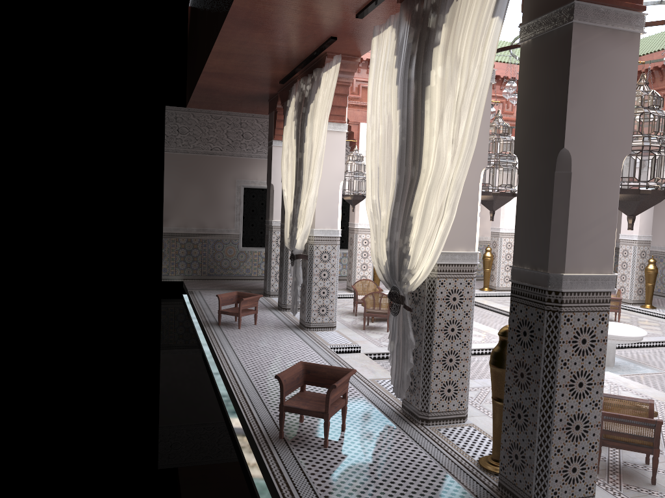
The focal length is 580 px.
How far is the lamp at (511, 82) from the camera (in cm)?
423.1
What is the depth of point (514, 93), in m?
4.385
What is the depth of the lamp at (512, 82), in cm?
400.7
